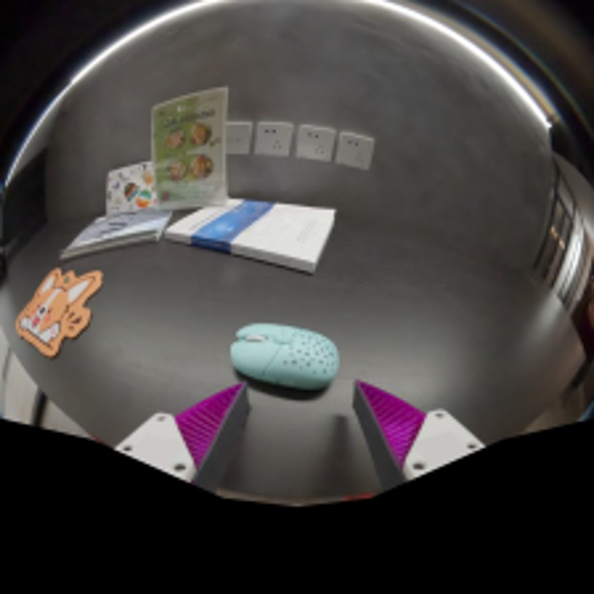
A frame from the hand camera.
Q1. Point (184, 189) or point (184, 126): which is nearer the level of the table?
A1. point (184, 189)

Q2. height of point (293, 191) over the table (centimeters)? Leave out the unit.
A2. 5.4

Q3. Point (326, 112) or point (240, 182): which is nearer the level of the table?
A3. point (240, 182)

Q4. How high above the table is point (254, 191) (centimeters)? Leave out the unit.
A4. 4.5

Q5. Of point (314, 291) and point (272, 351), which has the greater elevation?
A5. point (272, 351)

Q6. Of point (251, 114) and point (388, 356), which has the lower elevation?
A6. point (388, 356)

